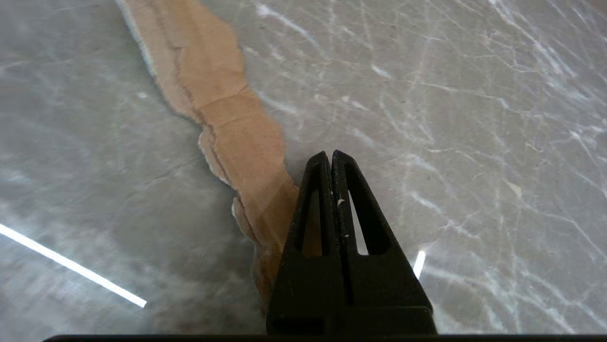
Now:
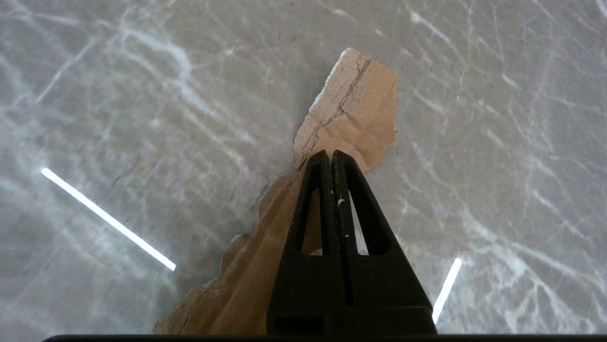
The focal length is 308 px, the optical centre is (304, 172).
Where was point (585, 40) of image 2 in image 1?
[465, 22]
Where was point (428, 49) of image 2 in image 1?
[279, 44]
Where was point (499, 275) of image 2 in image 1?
hidden
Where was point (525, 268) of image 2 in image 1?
hidden
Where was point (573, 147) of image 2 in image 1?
[456, 136]
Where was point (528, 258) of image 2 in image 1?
hidden
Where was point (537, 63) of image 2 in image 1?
[412, 49]
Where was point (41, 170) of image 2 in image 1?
out of view
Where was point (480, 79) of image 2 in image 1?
[344, 72]
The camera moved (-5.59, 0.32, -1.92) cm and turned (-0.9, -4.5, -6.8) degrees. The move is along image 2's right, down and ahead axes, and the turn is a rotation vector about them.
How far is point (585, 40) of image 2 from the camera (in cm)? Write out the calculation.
Same point in image 1: (465, 22)
Lens distortion: small
With the camera's turn undone = (465, 22) rotated by (0.9, 4.5, 6.8) degrees = (517, 31)
Parallax in x = 517 - 585 = -68 px
Pixels from centre = 517 - 304 = 213 px
Depth = (focal length * move right - pixels from centre * move ahead) / parallax = (308 * (-5.59) - 213 * (-1.92)) / (-68) = (-1721.72 - (-408.96)) / (-68) = -1312.76 / (-68) = 19.3 cm
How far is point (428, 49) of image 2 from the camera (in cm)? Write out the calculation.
Same point in image 1: (279, 44)
Lens distortion: small
With the camera's turn undone = (279, 44) rotated by (0.9, 4.5, 6.8) degrees = (319, 38)
Parallax in x = 319 - 428 = -109 px
Pixels from centre = 319 - 304 = 15 px
Depth = (focal length * move right - pixels from centre * move ahead) / parallax = (308 * (-5.59) - 15 * (-1.92)) / (-109) = (-1721.72 - (-28.8)) / (-109) = -1692.92 / (-109) = 15.5 cm
